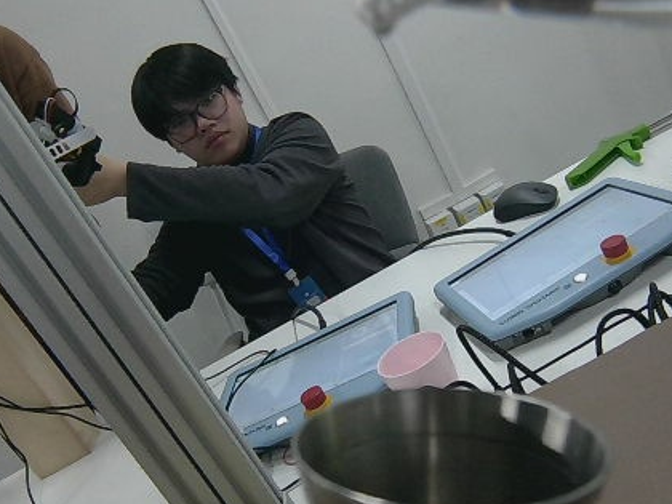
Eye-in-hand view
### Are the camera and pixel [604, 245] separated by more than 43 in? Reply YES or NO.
NO

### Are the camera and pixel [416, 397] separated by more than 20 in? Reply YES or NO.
NO

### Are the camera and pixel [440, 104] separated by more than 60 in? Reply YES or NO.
YES

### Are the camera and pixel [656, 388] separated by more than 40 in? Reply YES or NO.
NO

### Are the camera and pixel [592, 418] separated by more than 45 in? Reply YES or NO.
NO

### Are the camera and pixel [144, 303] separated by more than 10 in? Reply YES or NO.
YES

